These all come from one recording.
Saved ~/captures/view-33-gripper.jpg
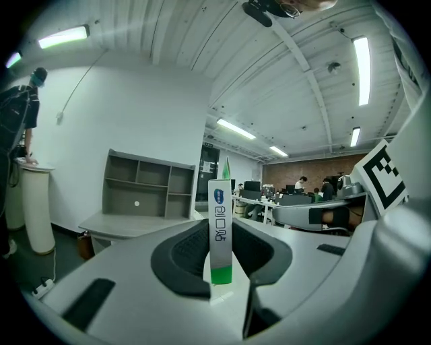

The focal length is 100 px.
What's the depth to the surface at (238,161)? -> 16.4 ft
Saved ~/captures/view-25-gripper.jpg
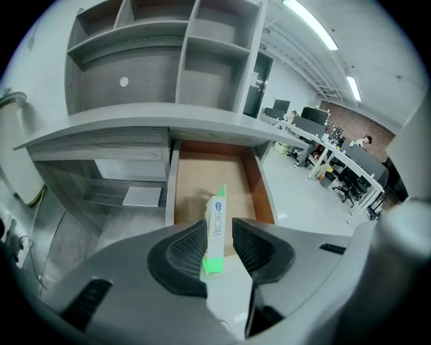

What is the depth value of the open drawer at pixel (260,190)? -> 0.7 ft
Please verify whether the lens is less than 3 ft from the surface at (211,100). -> yes
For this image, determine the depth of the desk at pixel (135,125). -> 0.3 ft
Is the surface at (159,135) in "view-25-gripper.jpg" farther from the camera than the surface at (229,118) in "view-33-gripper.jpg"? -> no
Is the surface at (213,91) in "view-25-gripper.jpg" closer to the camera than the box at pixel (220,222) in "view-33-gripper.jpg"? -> no
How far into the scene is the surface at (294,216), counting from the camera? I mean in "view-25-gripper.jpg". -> 3.0 ft
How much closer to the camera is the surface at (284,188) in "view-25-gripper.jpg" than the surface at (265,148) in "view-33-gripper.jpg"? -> 9.4 ft
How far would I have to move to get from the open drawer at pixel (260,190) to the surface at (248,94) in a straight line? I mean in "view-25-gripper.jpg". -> 11.5 ft
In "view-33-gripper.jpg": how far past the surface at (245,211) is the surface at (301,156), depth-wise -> 3.3 ft
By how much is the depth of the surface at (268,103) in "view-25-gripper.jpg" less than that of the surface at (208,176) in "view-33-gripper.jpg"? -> 4.8 ft
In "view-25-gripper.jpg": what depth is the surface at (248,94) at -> 8.5 ft
